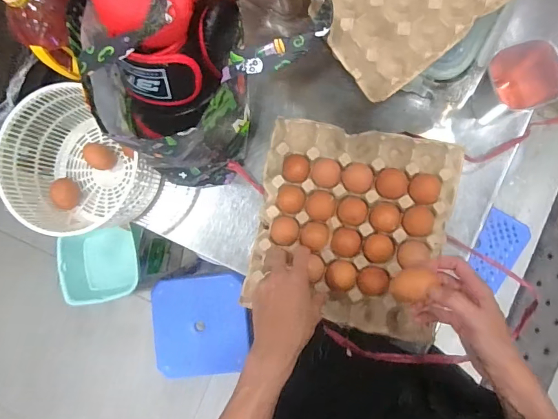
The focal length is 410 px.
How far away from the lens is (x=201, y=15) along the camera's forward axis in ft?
1.508

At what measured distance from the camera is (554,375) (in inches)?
51.04

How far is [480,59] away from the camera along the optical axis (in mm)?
545

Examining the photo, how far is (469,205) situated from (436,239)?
121 millimetres

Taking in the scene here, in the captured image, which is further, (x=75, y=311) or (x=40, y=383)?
(x=40, y=383)

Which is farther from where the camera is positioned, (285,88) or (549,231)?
(549,231)

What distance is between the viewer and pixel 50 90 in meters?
0.666

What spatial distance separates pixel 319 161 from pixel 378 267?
17.8 cm

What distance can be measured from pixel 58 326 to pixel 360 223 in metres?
1.531

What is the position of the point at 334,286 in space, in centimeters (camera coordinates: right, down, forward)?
(8.3, 11.3, 60.1)

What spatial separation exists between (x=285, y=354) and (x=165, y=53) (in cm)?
36.5

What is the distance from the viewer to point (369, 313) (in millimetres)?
622

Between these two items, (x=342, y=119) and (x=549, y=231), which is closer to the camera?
(x=342, y=119)

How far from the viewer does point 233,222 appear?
724mm

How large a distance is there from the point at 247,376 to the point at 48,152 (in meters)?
0.530

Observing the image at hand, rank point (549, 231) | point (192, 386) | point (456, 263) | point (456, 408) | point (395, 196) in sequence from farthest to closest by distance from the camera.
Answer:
point (192, 386) → point (549, 231) → point (395, 196) → point (456, 263) → point (456, 408)

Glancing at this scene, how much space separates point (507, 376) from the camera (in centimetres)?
43.9

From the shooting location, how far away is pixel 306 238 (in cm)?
61.1

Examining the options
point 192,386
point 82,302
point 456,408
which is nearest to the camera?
point 456,408

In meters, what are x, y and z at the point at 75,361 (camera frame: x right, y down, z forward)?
(-0.796, 0.593, 1.651)

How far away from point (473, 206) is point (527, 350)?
0.958 m

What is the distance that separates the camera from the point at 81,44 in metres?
0.489

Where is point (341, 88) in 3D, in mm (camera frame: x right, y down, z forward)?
(103, -195, 662)
